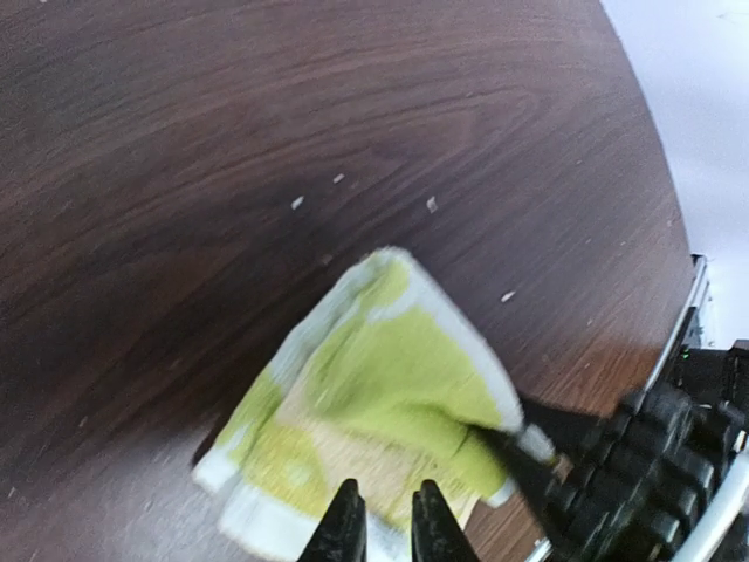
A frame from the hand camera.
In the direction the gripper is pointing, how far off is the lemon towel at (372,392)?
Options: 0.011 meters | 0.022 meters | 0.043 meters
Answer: 0.043 meters
